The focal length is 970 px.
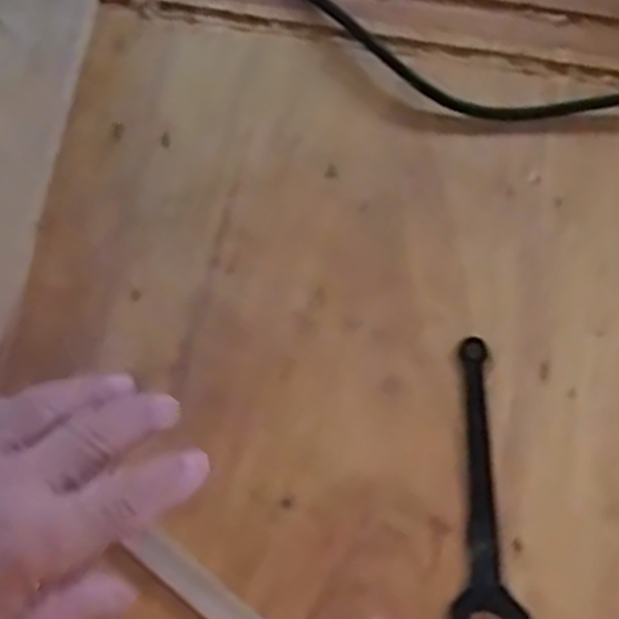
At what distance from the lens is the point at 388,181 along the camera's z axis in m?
0.515

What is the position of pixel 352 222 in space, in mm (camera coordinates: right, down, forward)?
(22, -45, 509)

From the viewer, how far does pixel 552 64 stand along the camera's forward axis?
1.760ft

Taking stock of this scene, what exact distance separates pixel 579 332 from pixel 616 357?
0.072ft

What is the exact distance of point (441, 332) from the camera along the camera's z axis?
49.7 centimetres

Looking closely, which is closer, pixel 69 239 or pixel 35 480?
pixel 35 480

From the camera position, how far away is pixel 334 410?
489 mm

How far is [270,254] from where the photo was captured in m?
0.508

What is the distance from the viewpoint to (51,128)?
51.7 centimetres

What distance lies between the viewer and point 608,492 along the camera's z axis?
483 mm

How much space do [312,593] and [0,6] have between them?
1.141 feet

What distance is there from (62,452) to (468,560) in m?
0.202

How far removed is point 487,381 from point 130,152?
22.3cm

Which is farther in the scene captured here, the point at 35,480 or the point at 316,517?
the point at 316,517

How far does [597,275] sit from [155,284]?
0.228 metres

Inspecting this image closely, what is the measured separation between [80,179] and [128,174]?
2.5 cm

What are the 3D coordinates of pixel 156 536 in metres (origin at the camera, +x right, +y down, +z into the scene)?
(-0.068, 0.100, 0.431)

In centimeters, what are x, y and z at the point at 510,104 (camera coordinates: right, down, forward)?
(10.9, -11.2, 52.9)

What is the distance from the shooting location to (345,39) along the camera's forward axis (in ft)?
1.740

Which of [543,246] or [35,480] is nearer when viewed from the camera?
[35,480]

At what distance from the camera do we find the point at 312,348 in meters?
0.494
